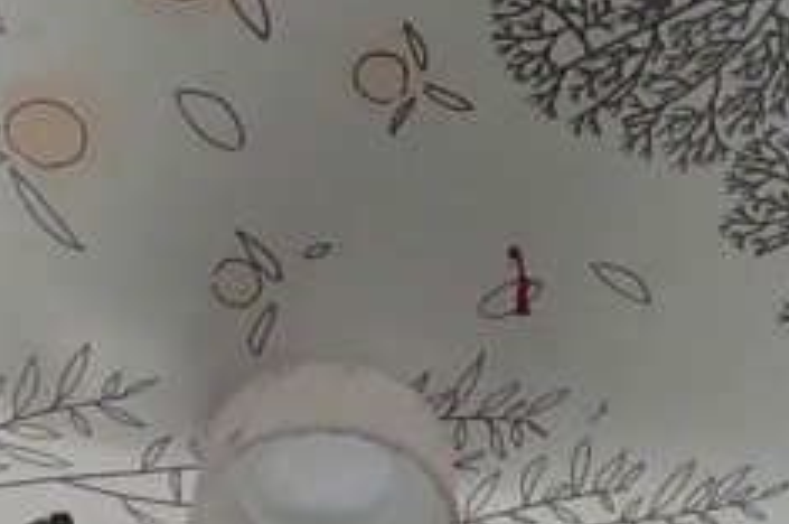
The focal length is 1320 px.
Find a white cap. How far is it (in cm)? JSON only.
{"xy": [323, 495], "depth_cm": 14.9}
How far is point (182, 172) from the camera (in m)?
0.142
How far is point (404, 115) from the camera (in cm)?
13.6
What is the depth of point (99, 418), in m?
0.160
